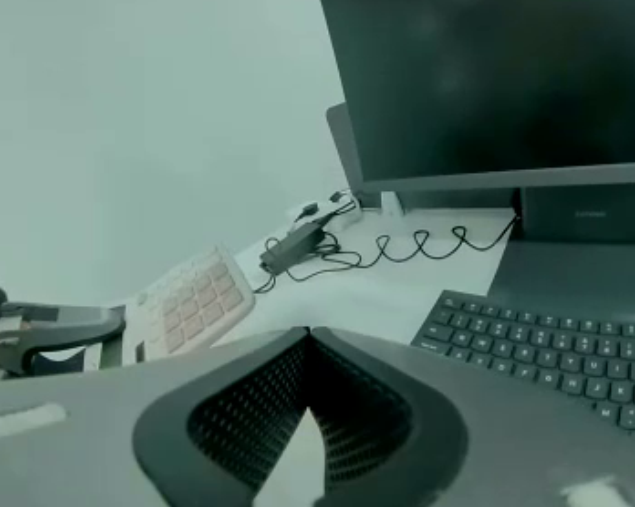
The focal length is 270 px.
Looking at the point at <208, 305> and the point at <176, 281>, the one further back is the point at <176, 281>.
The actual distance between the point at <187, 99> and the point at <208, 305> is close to 119.8 cm.
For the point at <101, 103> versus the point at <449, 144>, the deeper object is the point at <101, 103>.
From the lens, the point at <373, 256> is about 44.2 cm away.
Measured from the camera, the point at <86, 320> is 18.8 cm away.
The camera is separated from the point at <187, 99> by 102.6 cm.
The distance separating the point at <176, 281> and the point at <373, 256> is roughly 30.0 cm.
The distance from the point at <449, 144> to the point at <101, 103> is 124.0 cm.
